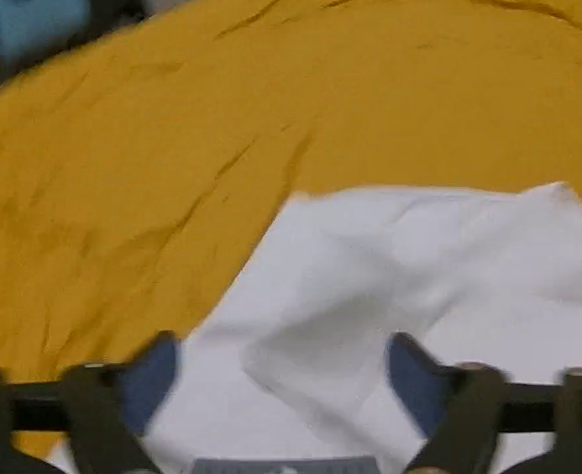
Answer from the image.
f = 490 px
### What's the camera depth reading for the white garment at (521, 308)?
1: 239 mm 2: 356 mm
1

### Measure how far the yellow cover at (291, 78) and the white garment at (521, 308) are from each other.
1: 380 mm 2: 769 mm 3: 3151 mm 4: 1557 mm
1

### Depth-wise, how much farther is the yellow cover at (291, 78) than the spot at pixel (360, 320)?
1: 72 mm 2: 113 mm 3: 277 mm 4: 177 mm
3

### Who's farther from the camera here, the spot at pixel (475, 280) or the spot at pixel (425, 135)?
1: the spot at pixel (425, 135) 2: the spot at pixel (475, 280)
1

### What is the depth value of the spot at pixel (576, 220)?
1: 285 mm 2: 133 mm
1

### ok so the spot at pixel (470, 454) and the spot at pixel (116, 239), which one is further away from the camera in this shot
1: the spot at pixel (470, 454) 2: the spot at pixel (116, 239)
2

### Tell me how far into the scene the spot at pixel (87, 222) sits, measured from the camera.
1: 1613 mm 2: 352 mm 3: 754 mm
2

